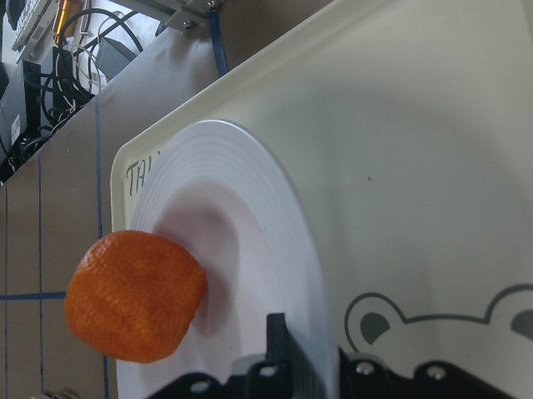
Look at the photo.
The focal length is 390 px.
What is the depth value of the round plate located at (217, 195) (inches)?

8.2 inches

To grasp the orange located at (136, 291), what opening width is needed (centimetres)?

7.7 centimetres

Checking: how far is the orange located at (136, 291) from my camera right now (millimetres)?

229 millimetres

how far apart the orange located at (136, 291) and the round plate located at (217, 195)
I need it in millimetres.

79 millimetres

